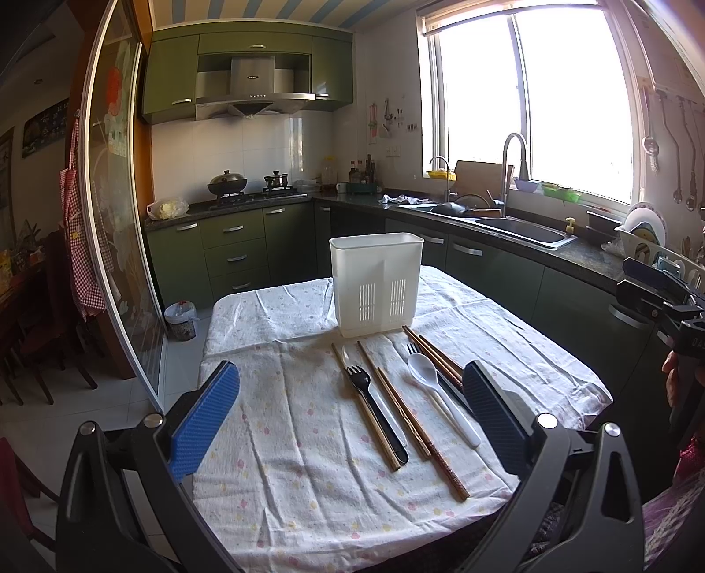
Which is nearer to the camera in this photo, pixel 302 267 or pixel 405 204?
pixel 405 204

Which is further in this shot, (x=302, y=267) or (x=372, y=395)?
(x=302, y=267)

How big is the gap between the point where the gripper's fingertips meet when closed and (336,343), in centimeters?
31.2

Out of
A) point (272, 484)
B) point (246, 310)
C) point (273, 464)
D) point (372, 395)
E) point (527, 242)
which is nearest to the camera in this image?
point (272, 484)

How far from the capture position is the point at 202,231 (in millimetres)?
1636

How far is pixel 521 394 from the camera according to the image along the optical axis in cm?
30.3

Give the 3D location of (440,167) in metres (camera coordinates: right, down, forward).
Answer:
(0.632, -0.844, 1.688)

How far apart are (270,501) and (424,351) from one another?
0.31 meters

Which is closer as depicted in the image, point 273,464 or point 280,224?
point 273,464

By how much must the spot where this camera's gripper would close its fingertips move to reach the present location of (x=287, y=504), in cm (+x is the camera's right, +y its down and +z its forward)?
(-6.0, 17.0, 6.1)

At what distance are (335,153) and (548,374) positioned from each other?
8.575 feet

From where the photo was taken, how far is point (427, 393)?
0.33 m

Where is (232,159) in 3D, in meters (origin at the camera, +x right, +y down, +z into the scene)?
(-1.019, -1.120, 2.010)

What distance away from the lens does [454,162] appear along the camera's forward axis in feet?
5.19

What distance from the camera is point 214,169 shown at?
77.08 inches

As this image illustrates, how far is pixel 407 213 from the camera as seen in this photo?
113.4 cm

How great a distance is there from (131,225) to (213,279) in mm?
745

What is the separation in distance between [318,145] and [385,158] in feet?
2.65

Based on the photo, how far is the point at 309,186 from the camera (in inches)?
93.19

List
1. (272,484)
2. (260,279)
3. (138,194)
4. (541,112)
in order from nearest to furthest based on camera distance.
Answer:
1. (272,484)
2. (541,112)
3. (138,194)
4. (260,279)

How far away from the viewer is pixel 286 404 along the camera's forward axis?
1.038 ft

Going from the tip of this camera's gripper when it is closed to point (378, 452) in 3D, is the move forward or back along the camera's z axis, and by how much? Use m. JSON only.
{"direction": "forward", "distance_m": 0.120}

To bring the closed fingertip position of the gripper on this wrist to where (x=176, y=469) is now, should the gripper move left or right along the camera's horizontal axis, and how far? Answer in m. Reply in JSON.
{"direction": "left", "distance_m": 0.051}

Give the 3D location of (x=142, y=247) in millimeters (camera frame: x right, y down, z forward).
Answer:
(-1346, -265, 1367)

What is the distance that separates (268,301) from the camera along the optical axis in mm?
578

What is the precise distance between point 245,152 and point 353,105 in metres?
1.05

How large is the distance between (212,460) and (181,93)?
2196 mm
